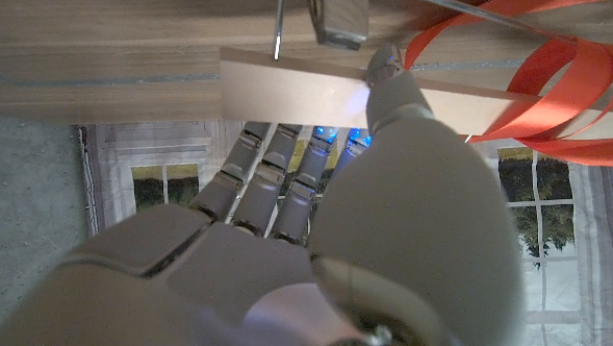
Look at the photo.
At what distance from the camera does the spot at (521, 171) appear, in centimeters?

The depth is 54.8 cm.

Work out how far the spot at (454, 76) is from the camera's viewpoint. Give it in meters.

Roughly 0.328 m from the viewpoint.

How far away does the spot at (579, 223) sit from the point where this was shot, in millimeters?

Close to 539 mm.

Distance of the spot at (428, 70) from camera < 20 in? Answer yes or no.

Yes.

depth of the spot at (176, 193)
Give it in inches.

Roughly 22.5 in from the viewpoint.

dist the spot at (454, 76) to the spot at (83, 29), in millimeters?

Around 414 mm.

